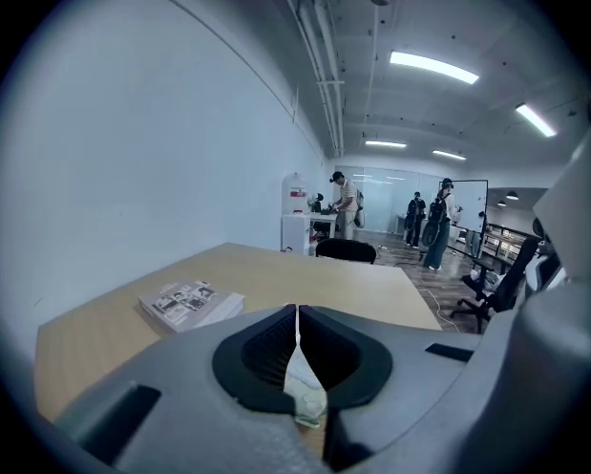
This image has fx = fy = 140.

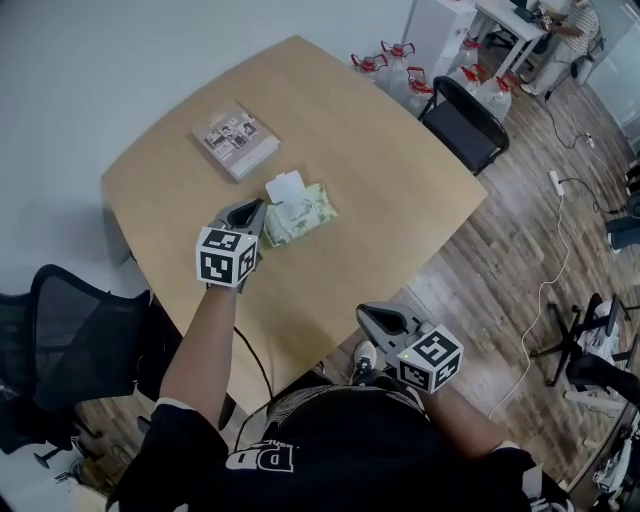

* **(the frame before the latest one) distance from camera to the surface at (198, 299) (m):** 0.326
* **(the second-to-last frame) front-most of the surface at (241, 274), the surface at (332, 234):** surface at (241, 274)
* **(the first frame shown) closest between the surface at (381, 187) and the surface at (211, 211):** surface at (211, 211)
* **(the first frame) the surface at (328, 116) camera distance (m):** 2.349
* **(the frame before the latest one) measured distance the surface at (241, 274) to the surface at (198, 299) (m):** 0.220
